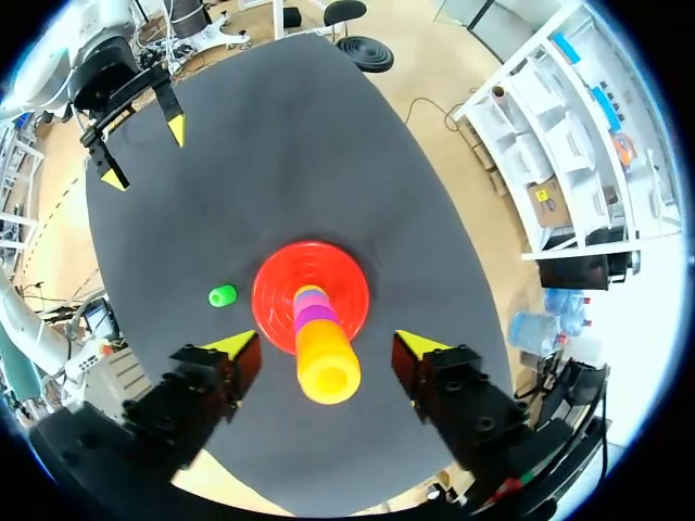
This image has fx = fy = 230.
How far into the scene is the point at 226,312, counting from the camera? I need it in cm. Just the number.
31.9

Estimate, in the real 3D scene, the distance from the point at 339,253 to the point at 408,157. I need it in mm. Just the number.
215

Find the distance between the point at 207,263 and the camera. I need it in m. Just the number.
0.321

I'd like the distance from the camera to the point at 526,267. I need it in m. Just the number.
1.224

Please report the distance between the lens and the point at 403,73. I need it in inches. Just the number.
47.4

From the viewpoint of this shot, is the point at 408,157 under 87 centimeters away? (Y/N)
Y

